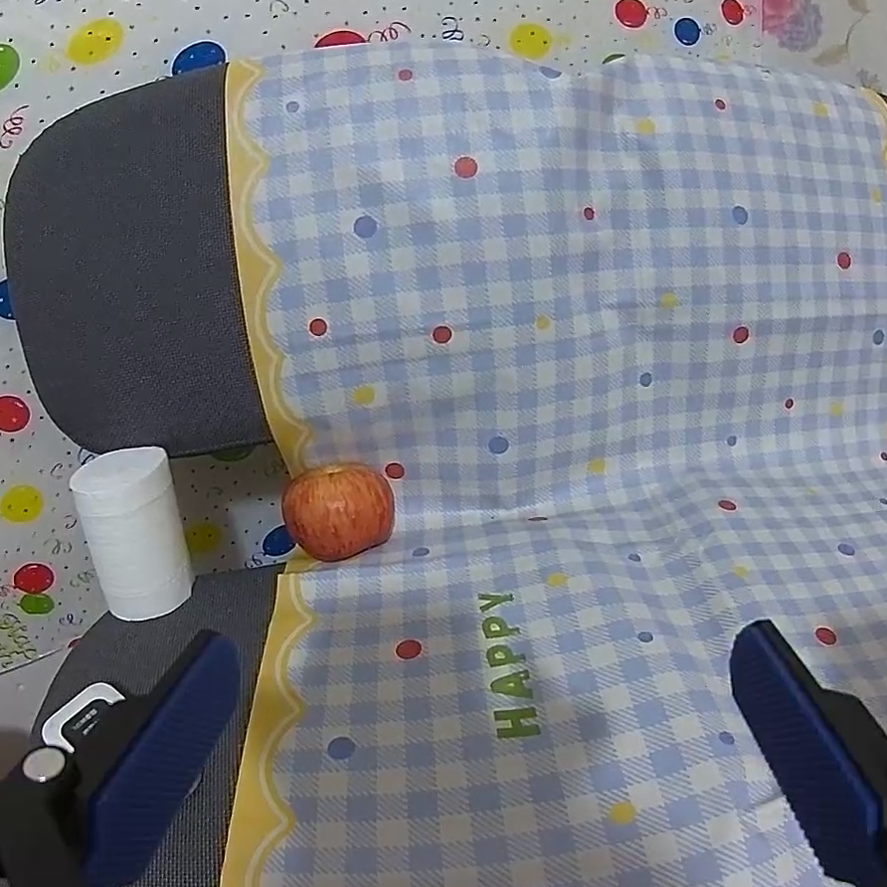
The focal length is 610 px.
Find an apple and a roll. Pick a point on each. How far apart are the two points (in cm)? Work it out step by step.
Apple: at (338, 511), depth ≈ 41.4 cm
Roll: at (123, 489), depth ≈ 34.3 cm
Difference across the image ≈ 13.0 cm
Depth difference = 41.4 - 34.3 = 7.1 cm
Straight-line distance = sqrt(difference across the image^2 + depth difference^2) = sqrt(13.0^2 + 7.1^2) = 14.8 cm
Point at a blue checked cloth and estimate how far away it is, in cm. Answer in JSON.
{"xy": [615, 305], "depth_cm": 43.9}
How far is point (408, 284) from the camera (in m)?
0.39
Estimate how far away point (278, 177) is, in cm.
35.6
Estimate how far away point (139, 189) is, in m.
0.34
